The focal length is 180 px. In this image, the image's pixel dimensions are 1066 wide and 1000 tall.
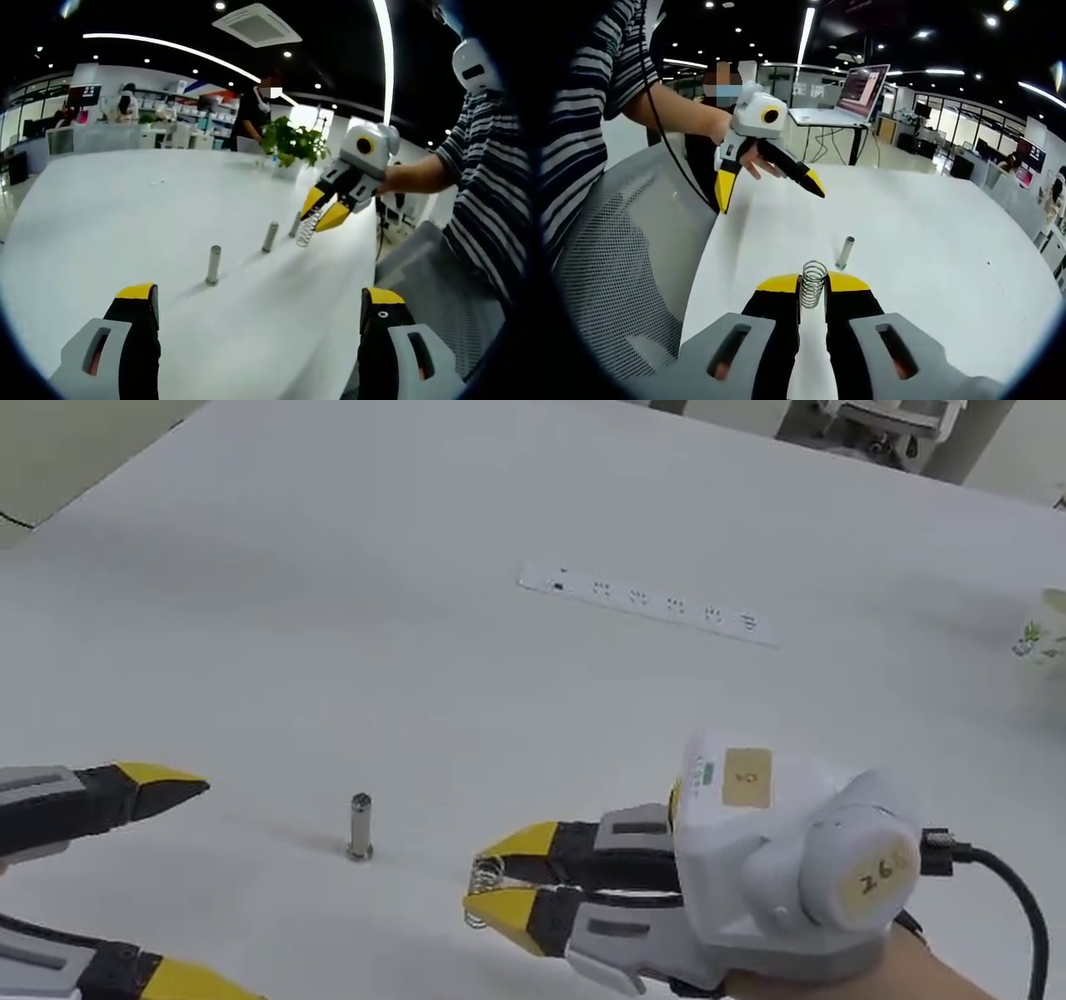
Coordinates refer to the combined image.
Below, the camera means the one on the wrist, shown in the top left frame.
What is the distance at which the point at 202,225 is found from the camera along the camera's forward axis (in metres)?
0.33

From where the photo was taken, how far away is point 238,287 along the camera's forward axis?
21.6 cm

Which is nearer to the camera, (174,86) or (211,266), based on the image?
(211,266)

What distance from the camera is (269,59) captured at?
3.04 m

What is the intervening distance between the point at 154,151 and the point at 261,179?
0.68 metres

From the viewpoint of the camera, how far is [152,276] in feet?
0.60

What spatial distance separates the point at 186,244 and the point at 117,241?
4.76 inches

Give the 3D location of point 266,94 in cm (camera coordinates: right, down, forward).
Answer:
(1.8, -100.7, 135.7)

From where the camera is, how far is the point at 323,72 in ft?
9.80

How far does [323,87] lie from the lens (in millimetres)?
3613

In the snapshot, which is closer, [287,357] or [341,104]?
[287,357]

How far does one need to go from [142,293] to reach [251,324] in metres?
0.14

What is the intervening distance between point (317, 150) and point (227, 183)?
52.9 centimetres

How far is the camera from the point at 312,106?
4674mm

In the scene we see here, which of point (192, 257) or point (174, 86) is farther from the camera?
point (174, 86)

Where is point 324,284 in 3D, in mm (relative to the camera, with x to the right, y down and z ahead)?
(99, 127, 257)

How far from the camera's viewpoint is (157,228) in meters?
0.28
